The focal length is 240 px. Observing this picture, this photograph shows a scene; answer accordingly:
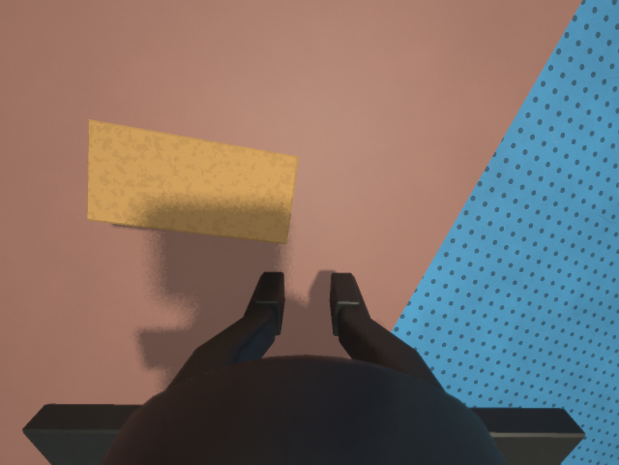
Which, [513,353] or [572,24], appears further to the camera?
[513,353]

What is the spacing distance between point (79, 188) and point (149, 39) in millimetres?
71

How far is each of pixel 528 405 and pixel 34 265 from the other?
297 mm

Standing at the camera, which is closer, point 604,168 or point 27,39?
point 27,39

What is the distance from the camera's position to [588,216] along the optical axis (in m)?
0.147

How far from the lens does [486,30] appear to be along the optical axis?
0.120 m

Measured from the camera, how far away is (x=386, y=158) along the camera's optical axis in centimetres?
12.5

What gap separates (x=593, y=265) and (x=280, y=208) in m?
0.199

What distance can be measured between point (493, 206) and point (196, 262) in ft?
0.532

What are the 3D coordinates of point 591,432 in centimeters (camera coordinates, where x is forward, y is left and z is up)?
(17.8, -20.5, -14.6)

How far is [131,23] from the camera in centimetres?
10.1

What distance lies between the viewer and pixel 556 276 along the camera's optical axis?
5.94 inches

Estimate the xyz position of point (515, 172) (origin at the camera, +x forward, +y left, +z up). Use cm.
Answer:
(13.6, -11.4, 3.3)

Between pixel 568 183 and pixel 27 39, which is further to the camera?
pixel 568 183

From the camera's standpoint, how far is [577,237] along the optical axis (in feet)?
0.486

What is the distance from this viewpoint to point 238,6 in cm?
10.5

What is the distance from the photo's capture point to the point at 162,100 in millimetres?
107
